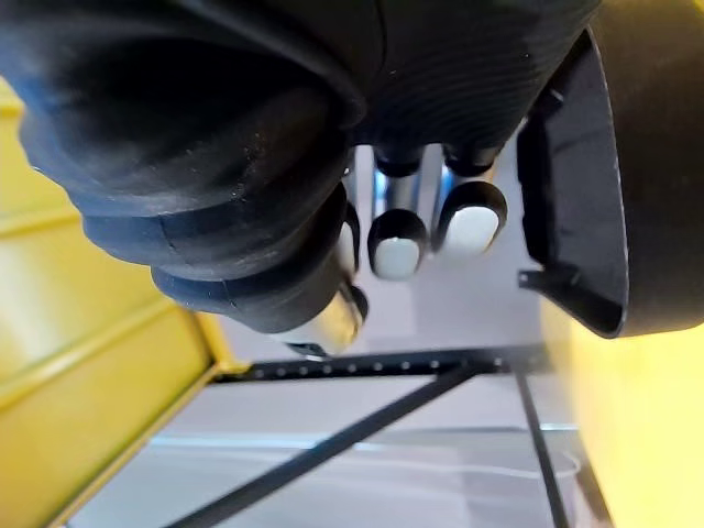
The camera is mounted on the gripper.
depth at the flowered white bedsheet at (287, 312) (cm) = not in this picture
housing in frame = YES
